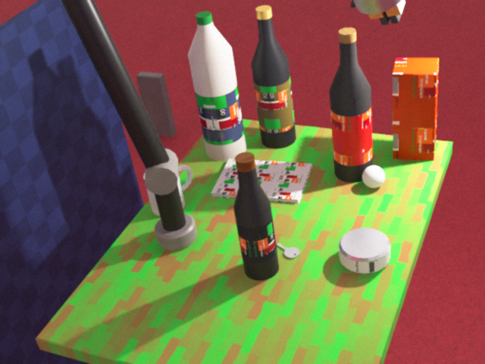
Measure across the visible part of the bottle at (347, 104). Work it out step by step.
Physical size ~ 7.3 cm
Endpoints: (330, 106), (371, 103)
Apparent size = sqrt((371 - 330)**2 + (106 - 103)**2) = 41 px
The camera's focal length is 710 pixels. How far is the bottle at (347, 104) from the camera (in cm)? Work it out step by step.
Depth = focal length * physical size / apparent size = 710 * 7.3 / 41 = 126.4 cm
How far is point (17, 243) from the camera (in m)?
1.510
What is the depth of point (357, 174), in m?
1.368
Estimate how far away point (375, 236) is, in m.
1.190
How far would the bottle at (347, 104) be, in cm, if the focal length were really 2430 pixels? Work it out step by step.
Depth = focal length * physical size / apparent size = 2430 * 7.3 / 41 = 432.7 cm
